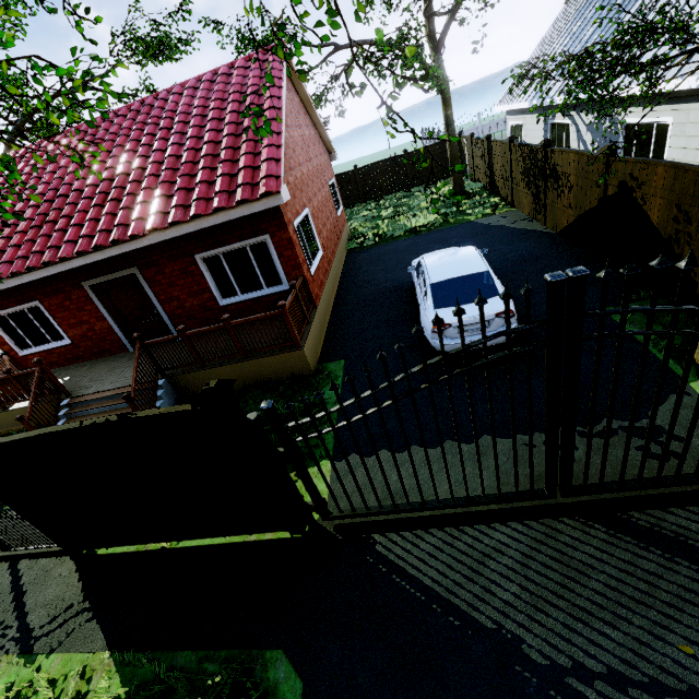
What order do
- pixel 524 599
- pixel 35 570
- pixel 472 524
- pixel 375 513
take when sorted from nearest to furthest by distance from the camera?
1. pixel 524 599
2. pixel 472 524
3. pixel 375 513
4. pixel 35 570

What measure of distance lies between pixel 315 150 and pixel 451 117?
7.35 m

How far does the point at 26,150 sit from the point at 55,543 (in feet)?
44.6

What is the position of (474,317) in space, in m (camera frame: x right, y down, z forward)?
(2.24, -0.58, 6.25)

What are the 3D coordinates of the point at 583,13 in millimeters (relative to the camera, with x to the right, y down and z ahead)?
(8971, -12860, 13383)

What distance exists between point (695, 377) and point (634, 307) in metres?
3.57

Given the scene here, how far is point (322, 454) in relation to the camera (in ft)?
19.4

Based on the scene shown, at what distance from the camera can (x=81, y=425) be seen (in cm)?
399

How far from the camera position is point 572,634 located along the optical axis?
10.7ft

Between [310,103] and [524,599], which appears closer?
[524,599]

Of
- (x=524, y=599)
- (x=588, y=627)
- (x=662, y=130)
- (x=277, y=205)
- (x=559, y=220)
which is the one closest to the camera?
(x=588, y=627)

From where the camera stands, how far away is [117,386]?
8.59m

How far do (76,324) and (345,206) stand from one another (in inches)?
731

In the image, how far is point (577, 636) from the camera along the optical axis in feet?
10.6

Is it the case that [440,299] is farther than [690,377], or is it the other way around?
[440,299]

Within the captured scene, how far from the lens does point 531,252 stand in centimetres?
1009

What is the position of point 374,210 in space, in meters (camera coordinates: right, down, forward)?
(1.45, -8.24, 20.67)

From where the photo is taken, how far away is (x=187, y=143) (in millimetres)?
8836

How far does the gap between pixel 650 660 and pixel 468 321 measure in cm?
460

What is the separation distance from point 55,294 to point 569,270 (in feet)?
39.2

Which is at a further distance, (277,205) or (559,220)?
(559,220)

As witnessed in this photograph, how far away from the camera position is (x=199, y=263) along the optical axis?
8.73 meters

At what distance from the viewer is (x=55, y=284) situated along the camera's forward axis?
938cm
